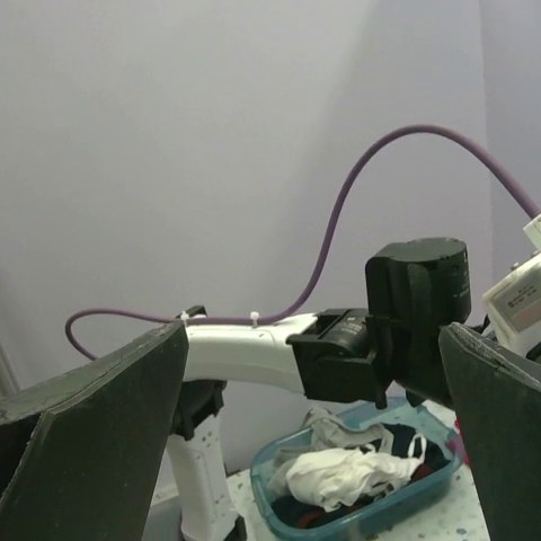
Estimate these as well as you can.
### Quick one: is the white fabric near (330, 478) under 1.2 inches wide?
(A) Yes (B) No
(B)

### Looking at this picture, how long is the white fabric near (330, 478)?
(A) 3.7 inches (B) 2.4 inches (C) 5.7 inches (D) 8.8 inches
(D)

